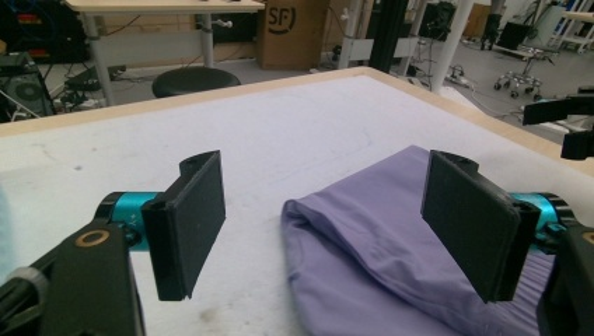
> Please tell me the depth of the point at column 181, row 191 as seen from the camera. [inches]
around 3.0 inches
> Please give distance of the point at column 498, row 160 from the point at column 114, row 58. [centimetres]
around 176.0 centimetres
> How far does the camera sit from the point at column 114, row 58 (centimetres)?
around 155.3 centimetres
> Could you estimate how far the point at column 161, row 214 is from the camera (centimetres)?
around 7.0 centimetres
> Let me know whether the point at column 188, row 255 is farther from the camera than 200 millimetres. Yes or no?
no
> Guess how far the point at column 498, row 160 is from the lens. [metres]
around 0.399 metres
